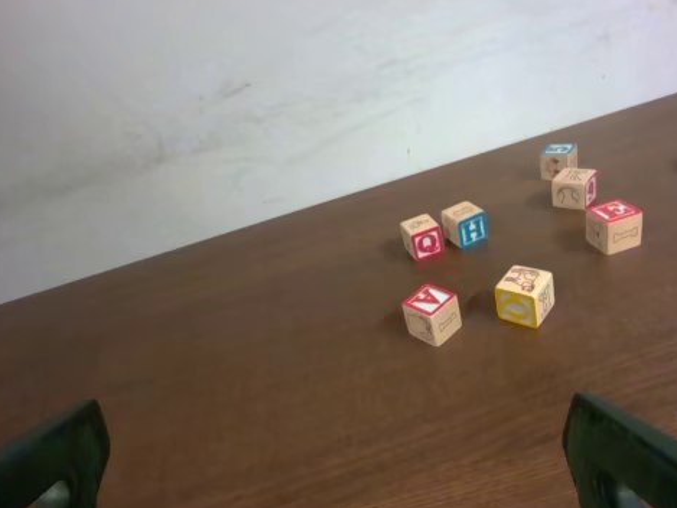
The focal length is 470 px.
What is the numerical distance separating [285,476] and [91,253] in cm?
47.6

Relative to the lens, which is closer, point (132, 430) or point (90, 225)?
point (132, 430)

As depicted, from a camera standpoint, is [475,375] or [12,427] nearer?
[475,375]

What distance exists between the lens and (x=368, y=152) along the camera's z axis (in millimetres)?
609

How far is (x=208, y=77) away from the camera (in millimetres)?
542

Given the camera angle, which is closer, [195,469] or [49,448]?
[49,448]

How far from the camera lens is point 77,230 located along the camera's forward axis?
2.008 feet

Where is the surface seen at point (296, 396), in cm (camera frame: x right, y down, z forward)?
(-3.1, 10.4, 34.3)

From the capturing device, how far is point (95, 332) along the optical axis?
0.508m

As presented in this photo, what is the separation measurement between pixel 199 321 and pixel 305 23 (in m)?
0.347

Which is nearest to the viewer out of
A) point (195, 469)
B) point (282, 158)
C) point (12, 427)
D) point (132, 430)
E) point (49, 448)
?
point (49, 448)

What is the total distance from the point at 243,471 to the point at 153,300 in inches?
11.34

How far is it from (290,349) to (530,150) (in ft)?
1.335

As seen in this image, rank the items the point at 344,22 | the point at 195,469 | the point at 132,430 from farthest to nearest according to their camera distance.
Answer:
the point at 344,22, the point at 132,430, the point at 195,469

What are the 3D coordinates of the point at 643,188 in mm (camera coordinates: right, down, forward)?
(295, -64, 450)

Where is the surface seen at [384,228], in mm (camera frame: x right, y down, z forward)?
(51, -28, 523)

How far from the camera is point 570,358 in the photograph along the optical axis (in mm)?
304

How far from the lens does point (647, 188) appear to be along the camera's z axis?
1.472 feet

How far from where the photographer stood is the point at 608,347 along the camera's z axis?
30.3 centimetres

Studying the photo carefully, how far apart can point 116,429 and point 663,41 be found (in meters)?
0.744

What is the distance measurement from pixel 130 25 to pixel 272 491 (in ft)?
1.605

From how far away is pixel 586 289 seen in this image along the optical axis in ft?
1.163

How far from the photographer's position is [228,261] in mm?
561
